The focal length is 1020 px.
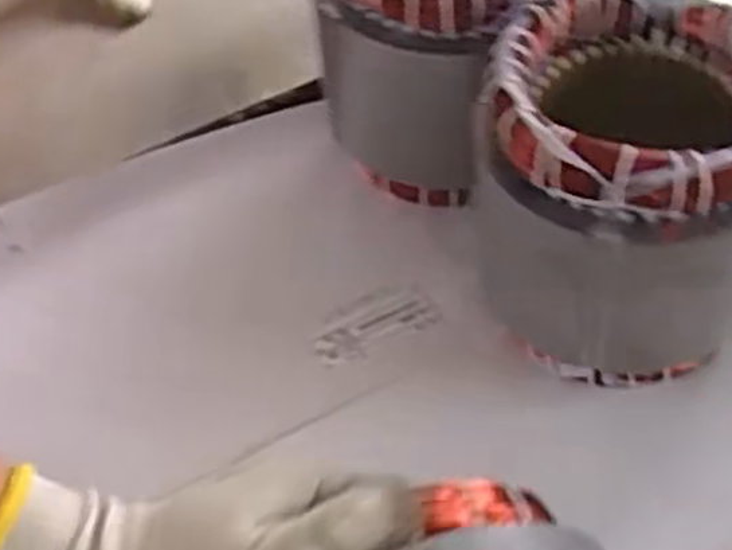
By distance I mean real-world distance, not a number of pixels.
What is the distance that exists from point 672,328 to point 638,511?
92 mm

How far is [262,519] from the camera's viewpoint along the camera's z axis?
0.337 m

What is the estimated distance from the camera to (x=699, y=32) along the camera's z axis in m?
0.503

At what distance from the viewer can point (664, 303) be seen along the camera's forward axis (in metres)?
0.474

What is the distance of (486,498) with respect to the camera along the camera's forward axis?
356 millimetres

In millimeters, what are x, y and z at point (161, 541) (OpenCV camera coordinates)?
(-68, 89, 346)

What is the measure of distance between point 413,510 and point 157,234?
0.363 metres

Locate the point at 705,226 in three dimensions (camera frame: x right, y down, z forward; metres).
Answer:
(0.151, -0.022, 0.441)

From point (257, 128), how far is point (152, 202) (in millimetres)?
84

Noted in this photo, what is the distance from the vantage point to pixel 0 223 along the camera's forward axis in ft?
2.085

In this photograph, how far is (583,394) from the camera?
1.784ft

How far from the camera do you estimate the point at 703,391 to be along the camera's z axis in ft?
1.757

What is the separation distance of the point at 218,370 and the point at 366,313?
90 mm

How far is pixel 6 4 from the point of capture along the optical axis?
2.333 m

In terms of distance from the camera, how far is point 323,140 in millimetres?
676

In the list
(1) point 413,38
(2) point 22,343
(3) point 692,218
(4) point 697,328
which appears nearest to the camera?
(3) point 692,218

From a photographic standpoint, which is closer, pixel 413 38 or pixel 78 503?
pixel 78 503

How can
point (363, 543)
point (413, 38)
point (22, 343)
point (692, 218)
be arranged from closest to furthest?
point (363, 543)
point (692, 218)
point (413, 38)
point (22, 343)

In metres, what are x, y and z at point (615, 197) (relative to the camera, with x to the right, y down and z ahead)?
(0.109, -0.034, 0.439)

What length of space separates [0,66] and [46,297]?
1.880m

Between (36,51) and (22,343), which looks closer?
(22,343)

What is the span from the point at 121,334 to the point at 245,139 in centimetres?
15.3

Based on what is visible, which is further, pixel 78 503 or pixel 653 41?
pixel 653 41
